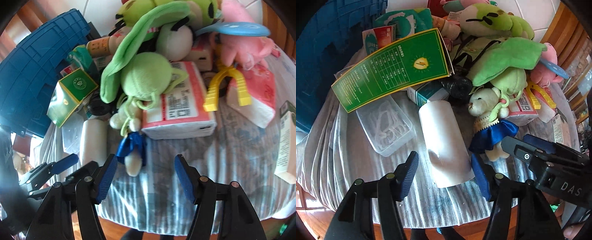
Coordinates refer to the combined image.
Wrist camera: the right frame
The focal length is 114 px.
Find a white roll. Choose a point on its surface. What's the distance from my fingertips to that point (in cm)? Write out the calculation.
Where the fingertips would meet: pixel (443, 152), depth: about 13.1 cm
White roll: pixel (444, 140), depth: about 11.4 cm
Forward = object depth - fingertip depth = 11.4 - 13.1 = -1.7 cm
Right of the fingertips: about 0.1 cm
Down from the fingertips: about -1.8 cm
Total distance = sqrt(forward^2 + right^2 + down^2) = sqrt((-1.7)^2 + 0.1^2 + (-1.8)^2) = 2.5 cm
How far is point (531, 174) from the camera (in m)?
0.14
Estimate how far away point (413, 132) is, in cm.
14.6
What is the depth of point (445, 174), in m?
0.10
